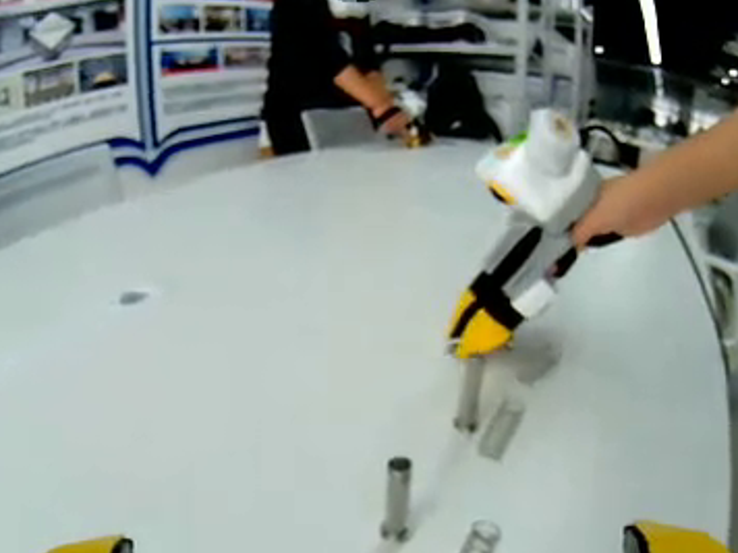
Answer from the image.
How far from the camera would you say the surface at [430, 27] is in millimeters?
2246 millimetres.
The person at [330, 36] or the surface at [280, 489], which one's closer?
Going with the surface at [280, 489].
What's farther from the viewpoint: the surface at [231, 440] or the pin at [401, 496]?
The farther one is the surface at [231, 440].
